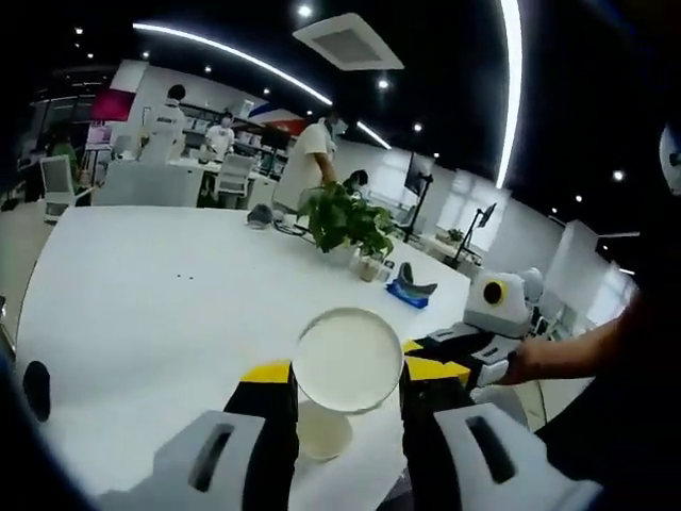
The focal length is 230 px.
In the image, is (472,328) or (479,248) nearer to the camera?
(472,328)

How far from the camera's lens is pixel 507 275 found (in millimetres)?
194

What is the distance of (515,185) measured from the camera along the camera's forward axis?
164.62 inches

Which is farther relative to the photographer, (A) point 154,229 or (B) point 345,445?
(A) point 154,229

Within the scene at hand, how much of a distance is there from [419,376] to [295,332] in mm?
423

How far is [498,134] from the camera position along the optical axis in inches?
111.68

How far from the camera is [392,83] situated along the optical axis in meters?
2.90

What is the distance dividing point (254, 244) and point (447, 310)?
84.4 cm

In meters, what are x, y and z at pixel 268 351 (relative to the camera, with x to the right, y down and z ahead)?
(-0.145, 0.182, 0.380)

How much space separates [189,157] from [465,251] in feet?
16.91

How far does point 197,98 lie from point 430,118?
15.464ft

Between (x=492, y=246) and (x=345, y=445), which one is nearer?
(x=345, y=445)

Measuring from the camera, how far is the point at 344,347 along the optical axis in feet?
0.33

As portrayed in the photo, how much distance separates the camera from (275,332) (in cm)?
43.5

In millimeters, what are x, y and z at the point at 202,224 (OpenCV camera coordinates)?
(-582, -126, 778)

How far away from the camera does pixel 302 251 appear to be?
0.92 meters

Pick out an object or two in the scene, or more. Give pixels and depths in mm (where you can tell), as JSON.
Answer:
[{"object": "white counter", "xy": [149, 309]}, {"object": "green potted plant", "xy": [338, 221], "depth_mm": 765}]

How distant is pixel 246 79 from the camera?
336.9 centimetres
